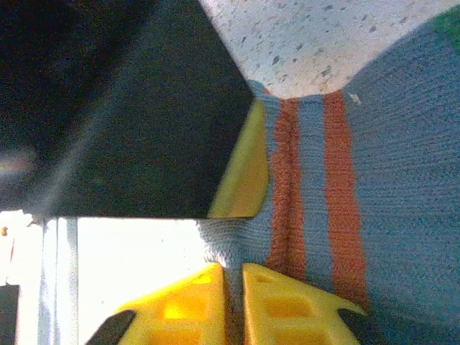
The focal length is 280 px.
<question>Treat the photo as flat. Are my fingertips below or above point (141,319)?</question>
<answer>The fingertips appear above point (141,319) in the photo.</answer>
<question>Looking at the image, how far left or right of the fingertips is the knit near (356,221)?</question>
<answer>Looks like 0.036 metres right.</answer>
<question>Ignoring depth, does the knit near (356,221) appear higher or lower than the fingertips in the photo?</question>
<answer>The knit near (356,221) is higher in the photo.</answer>
